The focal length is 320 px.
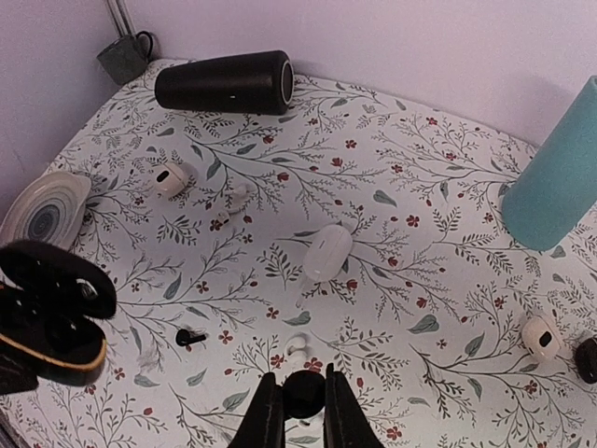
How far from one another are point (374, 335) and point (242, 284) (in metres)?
0.148

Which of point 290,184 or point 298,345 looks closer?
point 298,345

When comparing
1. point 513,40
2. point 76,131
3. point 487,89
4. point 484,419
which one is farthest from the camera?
point 76,131

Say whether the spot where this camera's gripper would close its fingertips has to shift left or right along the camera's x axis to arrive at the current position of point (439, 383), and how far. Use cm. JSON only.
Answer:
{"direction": "right", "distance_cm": 13.7}

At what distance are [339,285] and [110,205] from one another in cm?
33.2

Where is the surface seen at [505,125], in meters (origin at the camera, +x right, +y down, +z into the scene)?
(0.336, -0.158, 0.430)

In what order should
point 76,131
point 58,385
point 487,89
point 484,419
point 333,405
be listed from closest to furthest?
point 333,405
point 484,419
point 58,385
point 487,89
point 76,131

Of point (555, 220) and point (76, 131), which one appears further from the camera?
point (76, 131)

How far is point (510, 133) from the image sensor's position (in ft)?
1.430

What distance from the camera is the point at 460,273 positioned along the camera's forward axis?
0.325m

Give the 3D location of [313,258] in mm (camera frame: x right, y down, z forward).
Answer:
(15, 37, 323)

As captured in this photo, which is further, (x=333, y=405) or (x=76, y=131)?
(x=76, y=131)

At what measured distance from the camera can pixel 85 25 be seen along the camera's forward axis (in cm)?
46.6

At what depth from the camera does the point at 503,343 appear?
0.278 m

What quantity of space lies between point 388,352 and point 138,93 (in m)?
0.615

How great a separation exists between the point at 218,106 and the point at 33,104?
15.54 inches

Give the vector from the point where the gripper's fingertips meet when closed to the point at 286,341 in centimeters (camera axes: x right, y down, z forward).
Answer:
(-1.4, 6.5, 20.6)

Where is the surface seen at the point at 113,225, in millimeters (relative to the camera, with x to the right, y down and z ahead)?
(-254, 5, 383)

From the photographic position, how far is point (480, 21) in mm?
322

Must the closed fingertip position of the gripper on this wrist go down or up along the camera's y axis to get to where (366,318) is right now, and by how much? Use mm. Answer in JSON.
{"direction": "down", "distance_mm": 45}

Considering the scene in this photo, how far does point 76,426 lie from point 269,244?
0.319 metres

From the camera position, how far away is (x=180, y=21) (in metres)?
0.513

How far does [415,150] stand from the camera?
42.0 cm

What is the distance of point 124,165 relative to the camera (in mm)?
439

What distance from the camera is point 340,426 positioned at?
0.203 ft

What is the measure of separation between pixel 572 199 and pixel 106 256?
0.549m

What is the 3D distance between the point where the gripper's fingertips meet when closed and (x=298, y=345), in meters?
0.208
